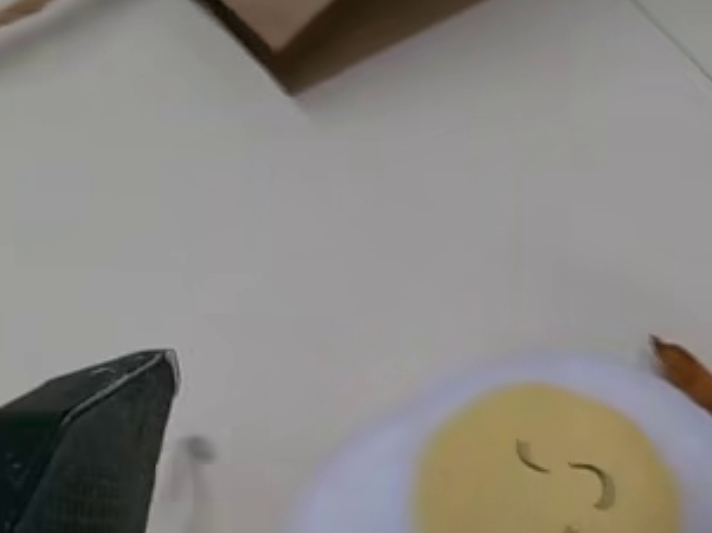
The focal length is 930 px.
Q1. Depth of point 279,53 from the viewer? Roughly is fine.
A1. Approximately 26 cm.

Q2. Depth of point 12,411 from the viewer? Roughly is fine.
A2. Approximately 8 cm.

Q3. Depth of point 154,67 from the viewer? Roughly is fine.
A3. Approximately 25 cm.

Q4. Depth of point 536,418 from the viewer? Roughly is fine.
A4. Approximately 17 cm.

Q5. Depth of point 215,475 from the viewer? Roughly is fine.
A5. Approximately 19 cm.

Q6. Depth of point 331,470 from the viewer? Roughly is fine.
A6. Approximately 17 cm.

